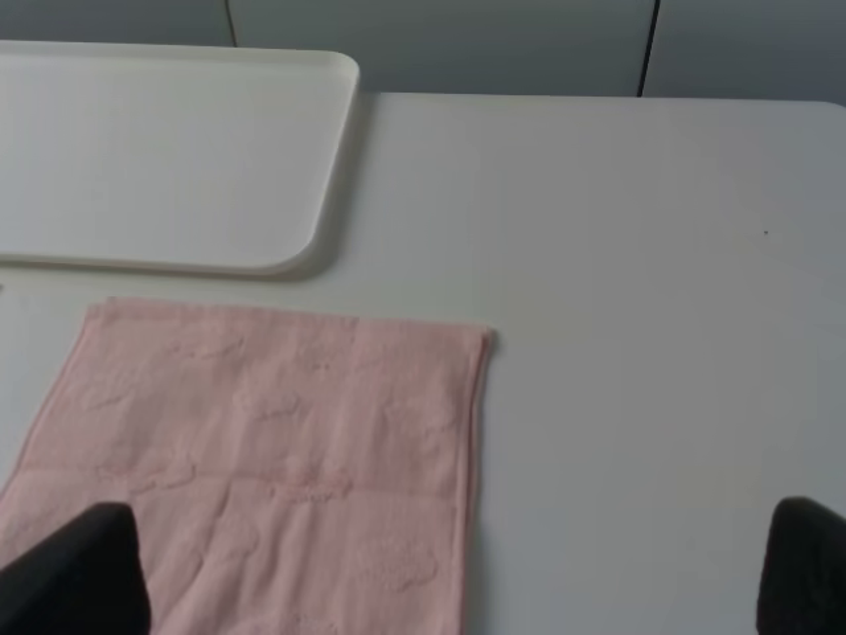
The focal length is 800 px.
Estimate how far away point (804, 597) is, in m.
0.114
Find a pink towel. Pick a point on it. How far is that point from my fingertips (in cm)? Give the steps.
Where the fingertips would meet: at (443, 521), depth ≈ 12.0 cm
Pink towel: at (286, 450), depth ≈ 42.4 cm
Ahead = object depth − fingertip depth = 42.4 − 12.0 = 30.4 cm
Right of the fingertips ≈ -7.7 cm
Down from the fingertips ≈ 3.8 cm
Total distance = √(ahead² + right² + down²) = √(30.4² + (-7.7)² + 3.8²) = 31.6 cm
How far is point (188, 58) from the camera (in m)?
0.664
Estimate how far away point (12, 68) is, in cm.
66.1
